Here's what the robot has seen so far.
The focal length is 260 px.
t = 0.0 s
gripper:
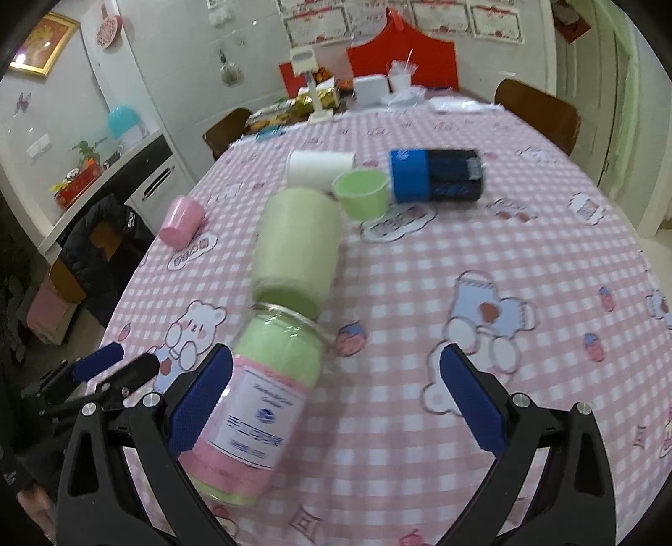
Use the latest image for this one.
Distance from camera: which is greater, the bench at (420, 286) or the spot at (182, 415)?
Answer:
The bench at (420, 286).
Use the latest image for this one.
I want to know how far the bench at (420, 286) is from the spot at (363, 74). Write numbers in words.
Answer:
Ninety-three centimetres.
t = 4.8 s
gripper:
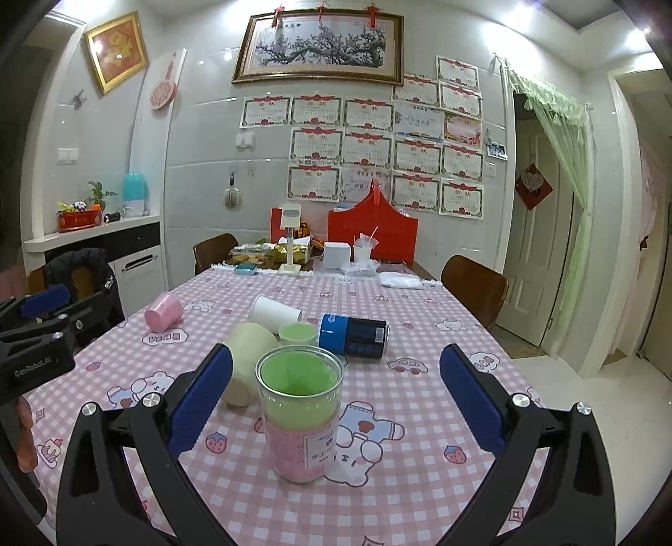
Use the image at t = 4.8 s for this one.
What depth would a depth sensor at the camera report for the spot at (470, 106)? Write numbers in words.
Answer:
One hundred twelve centimetres.
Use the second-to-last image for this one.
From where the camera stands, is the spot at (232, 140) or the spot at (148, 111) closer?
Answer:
The spot at (232, 140).
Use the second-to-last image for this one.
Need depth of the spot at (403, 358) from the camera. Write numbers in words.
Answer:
Nineteen centimetres.
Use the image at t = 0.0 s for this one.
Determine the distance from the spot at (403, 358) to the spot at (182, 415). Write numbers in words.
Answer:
Sixteen centimetres.
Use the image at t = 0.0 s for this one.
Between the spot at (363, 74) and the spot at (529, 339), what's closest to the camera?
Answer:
The spot at (529, 339).
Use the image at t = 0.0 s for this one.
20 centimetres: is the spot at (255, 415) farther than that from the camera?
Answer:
Nope.
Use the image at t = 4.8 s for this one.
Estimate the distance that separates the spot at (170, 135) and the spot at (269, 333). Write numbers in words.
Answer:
One hundred sixty centimetres.
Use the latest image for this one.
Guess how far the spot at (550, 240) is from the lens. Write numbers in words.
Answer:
One hundred fifty-nine centimetres.
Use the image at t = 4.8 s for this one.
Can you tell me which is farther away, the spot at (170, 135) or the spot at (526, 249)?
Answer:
The spot at (526, 249).
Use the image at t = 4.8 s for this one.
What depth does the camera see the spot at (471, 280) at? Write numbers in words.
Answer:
Eighty-nine centimetres.
